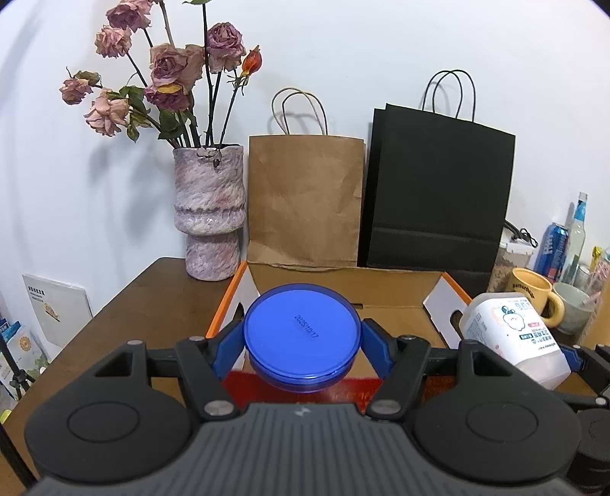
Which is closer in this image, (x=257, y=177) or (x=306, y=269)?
(x=306, y=269)

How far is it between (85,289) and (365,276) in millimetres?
817

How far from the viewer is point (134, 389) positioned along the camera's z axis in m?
0.059

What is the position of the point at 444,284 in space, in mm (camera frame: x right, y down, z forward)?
(230, 47, 424)

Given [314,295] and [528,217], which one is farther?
[528,217]

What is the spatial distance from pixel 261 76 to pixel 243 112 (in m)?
0.081

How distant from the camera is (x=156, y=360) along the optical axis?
0.088 m

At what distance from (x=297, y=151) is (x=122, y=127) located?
436mm

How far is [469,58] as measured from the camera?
413 millimetres

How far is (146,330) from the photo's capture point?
0.360 metres

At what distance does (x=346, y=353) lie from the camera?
0.136 metres

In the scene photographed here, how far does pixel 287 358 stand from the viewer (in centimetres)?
13.3

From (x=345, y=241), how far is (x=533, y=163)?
50.4cm

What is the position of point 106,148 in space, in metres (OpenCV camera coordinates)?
(-0.477, -0.256, 0.533)

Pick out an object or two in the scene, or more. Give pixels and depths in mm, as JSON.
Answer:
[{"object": "brown paper bag", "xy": [305, 202], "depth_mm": 490}, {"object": "round blue lidded jar", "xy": [301, 332], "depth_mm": 146}, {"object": "open cardboard box", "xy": [343, 279], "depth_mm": 446}, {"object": "cotton-bud box", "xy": [511, 336], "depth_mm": 141}, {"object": "black paper bag", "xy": [439, 191], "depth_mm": 423}]

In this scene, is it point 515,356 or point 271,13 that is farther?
point 271,13

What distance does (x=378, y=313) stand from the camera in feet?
1.462

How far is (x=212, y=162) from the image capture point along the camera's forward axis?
42.1 cm
